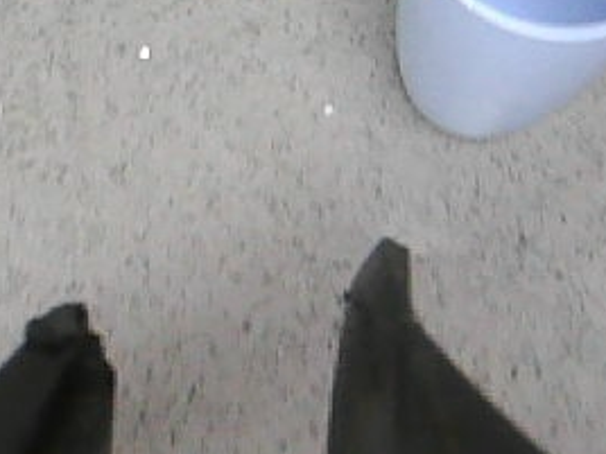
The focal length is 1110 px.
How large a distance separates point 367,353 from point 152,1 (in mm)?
317

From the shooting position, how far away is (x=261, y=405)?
1.215ft

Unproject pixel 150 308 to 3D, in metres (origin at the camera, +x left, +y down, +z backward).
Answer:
(0.052, 0.028, -0.378)

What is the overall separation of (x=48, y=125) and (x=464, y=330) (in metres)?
0.164

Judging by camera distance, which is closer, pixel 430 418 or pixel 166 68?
pixel 430 418

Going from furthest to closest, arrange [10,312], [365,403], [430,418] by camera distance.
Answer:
[10,312], [365,403], [430,418]

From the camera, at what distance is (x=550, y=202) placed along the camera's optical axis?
400mm

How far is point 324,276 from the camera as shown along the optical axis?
1.265 feet

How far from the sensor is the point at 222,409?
36.9cm

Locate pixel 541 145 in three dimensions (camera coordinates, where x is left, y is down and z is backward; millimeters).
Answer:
(-86, -30, -406)

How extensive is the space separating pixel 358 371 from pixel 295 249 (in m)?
0.263

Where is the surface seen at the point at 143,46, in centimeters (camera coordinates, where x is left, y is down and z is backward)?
(6.0, -6.8, -40.9)

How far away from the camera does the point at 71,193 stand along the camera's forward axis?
38.9 cm

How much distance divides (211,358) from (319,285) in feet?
0.147

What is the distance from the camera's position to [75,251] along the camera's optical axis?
38.2cm

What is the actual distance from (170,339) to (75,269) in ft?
0.135

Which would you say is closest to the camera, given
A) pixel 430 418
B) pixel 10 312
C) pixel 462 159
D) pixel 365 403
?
pixel 430 418

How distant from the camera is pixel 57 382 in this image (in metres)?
0.101

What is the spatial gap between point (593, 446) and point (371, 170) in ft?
0.383

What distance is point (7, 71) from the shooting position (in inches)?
15.82

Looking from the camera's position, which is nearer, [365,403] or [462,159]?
[365,403]

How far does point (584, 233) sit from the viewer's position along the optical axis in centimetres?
39.7
